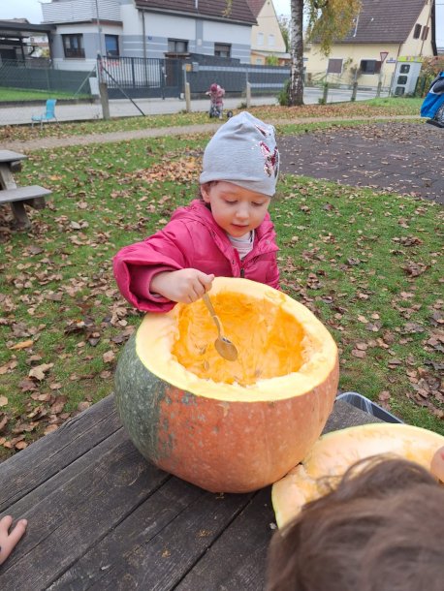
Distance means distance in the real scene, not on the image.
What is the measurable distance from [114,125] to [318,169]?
321 inches

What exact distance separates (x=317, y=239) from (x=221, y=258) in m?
3.69

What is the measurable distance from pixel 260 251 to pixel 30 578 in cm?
154

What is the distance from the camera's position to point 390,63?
36812 millimetres

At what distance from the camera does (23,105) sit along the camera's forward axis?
18.6 m

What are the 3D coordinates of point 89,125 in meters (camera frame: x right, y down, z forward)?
(-4.22, -5.42, 13.97)

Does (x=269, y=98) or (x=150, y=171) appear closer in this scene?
(x=150, y=171)

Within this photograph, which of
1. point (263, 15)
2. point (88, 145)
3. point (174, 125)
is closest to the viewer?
point (88, 145)

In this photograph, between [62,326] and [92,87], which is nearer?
[62,326]

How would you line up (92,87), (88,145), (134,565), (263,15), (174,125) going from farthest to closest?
1. (263,15)
2. (92,87)
3. (174,125)
4. (88,145)
5. (134,565)

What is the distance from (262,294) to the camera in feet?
6.22

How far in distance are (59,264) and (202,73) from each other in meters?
22.1

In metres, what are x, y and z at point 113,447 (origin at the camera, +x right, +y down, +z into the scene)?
(-0.45, 0.63, 1.83)

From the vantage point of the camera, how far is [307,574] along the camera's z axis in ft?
2.25

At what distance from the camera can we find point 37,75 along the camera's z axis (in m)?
23.2

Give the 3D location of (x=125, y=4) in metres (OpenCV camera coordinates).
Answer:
(-5.98, -18.06, 27.19)

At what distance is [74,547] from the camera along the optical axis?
1.39 meters

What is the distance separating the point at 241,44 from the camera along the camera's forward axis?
33.0 metres

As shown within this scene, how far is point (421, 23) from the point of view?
37.9 m

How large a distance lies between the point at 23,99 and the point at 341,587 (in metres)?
24.4

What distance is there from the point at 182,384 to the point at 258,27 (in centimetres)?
4954

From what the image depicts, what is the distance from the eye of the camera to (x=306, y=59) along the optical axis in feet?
136

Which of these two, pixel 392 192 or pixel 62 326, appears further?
pixel 392 192
